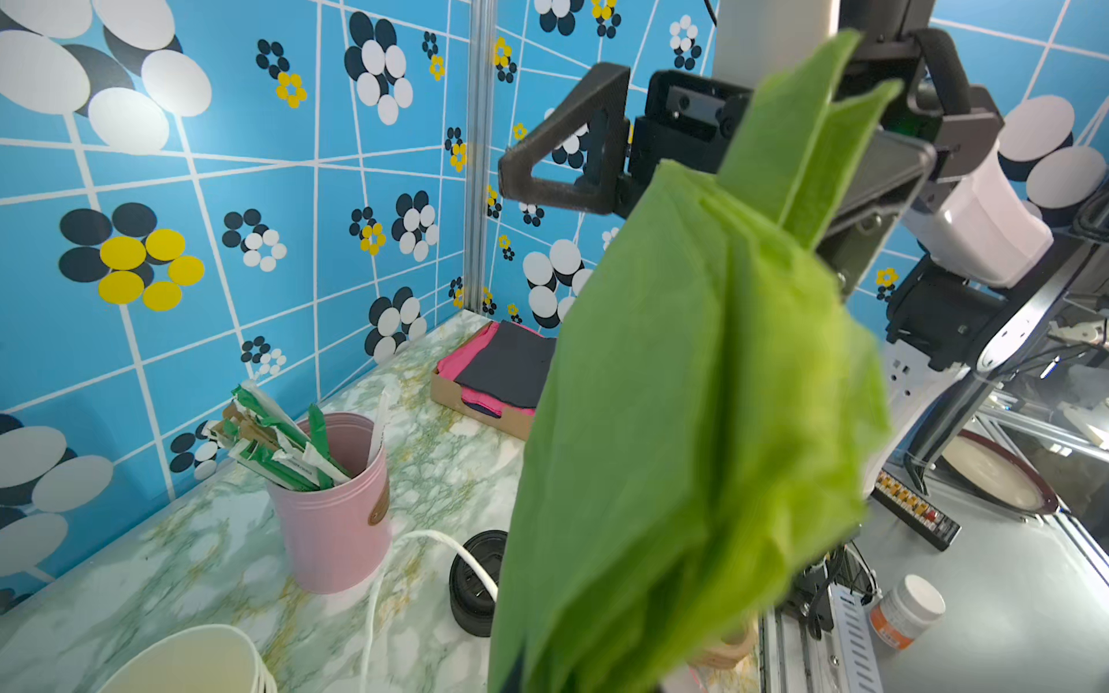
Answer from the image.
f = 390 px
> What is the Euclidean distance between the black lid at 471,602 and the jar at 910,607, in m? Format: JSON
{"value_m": 0.508}
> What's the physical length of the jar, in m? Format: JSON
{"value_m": 0.091}
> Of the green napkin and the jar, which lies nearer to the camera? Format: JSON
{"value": "green napkin"}
